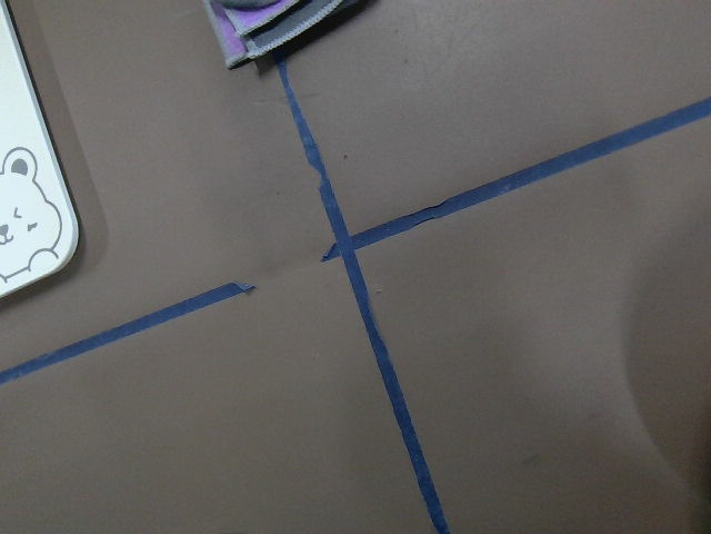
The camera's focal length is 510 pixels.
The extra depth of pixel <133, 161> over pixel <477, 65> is 0.061 m.
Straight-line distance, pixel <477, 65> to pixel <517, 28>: 0.032 m.
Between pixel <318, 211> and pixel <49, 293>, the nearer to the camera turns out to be pixel <318, 211>.
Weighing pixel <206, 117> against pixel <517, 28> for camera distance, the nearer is pixel <517, 28>.
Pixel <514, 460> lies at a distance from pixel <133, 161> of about 0.346 m.
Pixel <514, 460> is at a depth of 0.330 m.
